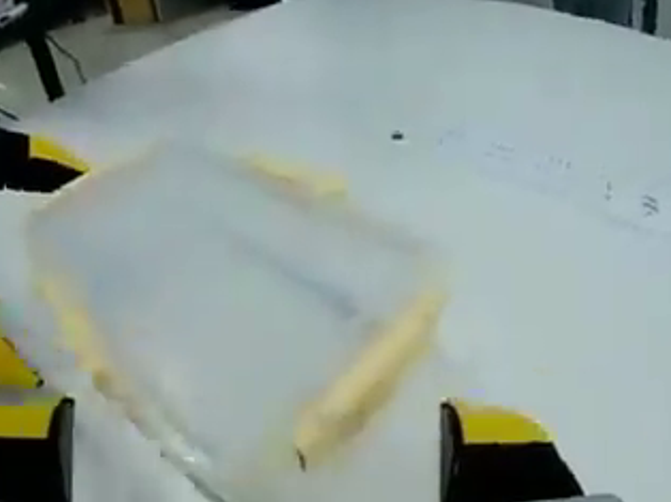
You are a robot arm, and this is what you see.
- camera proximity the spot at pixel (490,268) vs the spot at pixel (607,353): the spot at pixel (607,353)
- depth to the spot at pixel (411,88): 439 mm
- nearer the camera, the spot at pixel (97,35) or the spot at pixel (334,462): the spot at pixel (334,462)
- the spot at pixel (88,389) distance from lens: 196 mm
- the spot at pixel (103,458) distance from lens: 169 mm
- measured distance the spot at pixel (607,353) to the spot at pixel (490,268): 85 mm
